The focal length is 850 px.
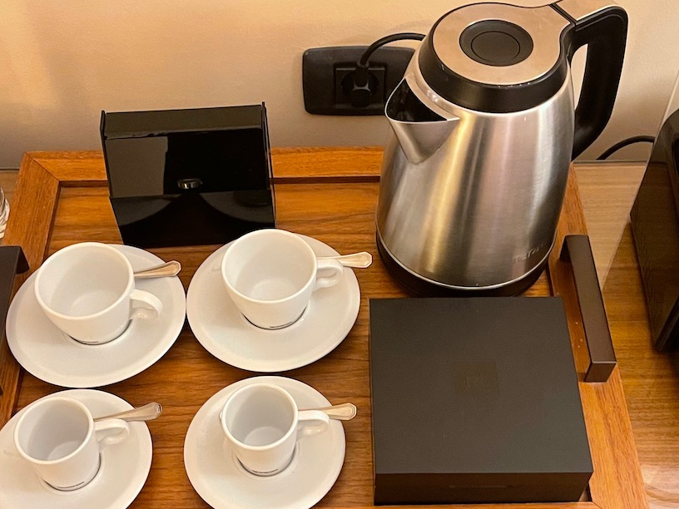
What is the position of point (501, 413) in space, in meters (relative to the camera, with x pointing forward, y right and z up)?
(0.66, 0.13, -0.13)

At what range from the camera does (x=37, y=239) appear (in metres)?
0.86

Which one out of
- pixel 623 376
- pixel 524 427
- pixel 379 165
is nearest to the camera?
pixel 524 427

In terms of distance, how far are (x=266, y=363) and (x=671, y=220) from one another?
0.38 meters

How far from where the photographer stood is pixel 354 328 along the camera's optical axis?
0.78 m

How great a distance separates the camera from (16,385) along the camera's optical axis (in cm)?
75

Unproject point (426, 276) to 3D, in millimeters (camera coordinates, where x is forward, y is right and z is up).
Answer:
(775, 79, -21)

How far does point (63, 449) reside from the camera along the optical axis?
71 centimetres

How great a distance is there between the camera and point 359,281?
0.82m

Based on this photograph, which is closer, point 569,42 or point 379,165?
point 569,42

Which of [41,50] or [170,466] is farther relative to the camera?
[41,50]

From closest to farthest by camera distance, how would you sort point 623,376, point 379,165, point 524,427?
point 524,427 → point 623,376 → point 379,165

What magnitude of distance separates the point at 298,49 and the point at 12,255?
368mm

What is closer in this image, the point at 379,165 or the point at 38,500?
the point at 38,500

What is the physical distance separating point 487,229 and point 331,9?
12.5 inches

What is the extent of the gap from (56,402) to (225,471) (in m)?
0.15

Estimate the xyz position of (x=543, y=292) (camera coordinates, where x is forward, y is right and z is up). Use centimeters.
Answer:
(81, 19, -4)

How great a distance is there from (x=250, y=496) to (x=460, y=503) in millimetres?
170

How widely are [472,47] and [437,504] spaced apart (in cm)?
36

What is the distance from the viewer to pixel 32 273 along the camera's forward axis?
0.83 metres

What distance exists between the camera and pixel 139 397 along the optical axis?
0.74m

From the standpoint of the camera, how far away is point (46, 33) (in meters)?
0.91

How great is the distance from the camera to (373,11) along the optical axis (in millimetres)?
897
